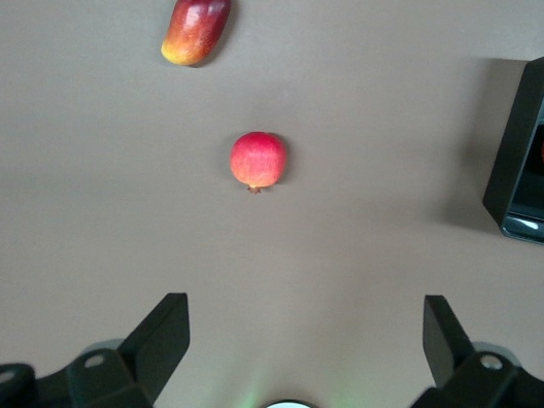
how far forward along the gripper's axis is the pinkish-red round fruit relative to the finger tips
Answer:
37.6 centimeters
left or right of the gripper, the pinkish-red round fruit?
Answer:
left
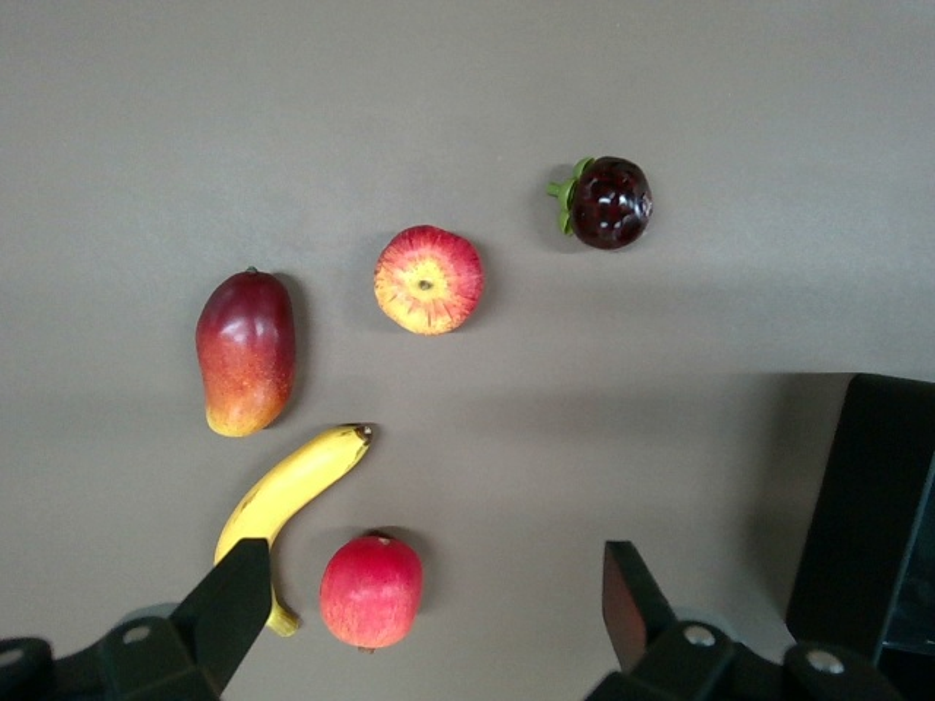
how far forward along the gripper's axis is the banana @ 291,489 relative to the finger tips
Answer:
24.9 centimeters
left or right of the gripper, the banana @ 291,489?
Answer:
left
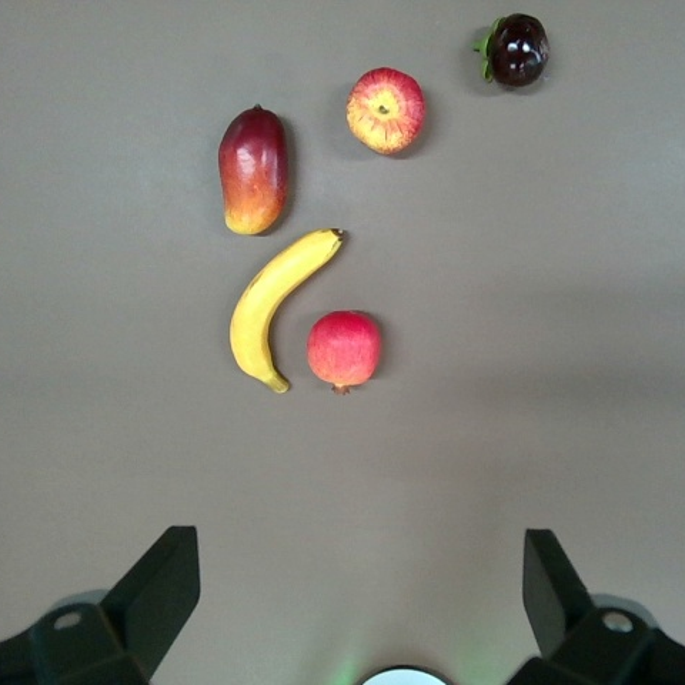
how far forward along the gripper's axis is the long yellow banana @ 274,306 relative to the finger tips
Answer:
42.6 centimeters
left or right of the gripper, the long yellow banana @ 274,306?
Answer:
left
